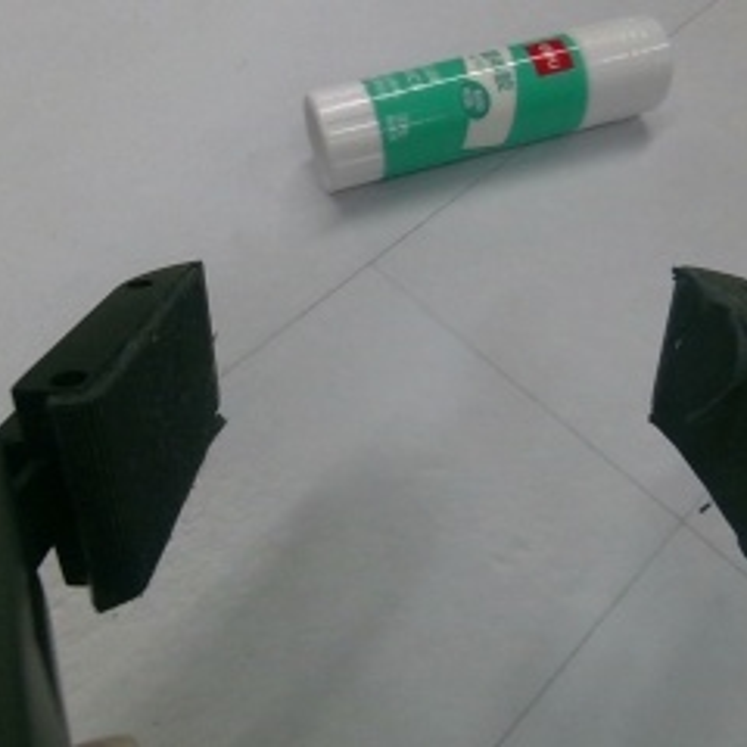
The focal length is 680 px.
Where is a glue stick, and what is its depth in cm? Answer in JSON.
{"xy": [399, 122], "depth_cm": 16.6}
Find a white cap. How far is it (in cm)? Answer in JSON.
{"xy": [624, 45], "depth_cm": 17.4}
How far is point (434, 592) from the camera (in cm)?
13.0
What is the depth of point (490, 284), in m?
0.166
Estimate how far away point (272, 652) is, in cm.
12.5
